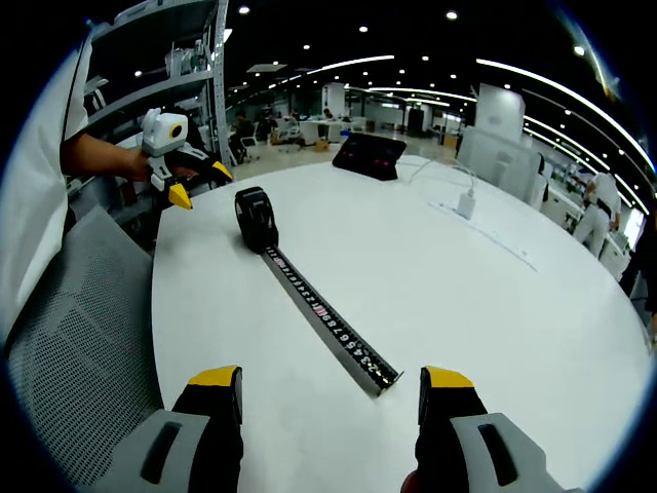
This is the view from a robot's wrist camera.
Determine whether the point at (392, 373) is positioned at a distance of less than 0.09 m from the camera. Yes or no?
no
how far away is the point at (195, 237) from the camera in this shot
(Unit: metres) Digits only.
0.34
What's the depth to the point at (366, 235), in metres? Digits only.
0.34
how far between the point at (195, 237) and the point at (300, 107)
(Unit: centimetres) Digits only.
598
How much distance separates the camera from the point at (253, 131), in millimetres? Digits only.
3574
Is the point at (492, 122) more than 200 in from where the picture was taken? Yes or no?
no
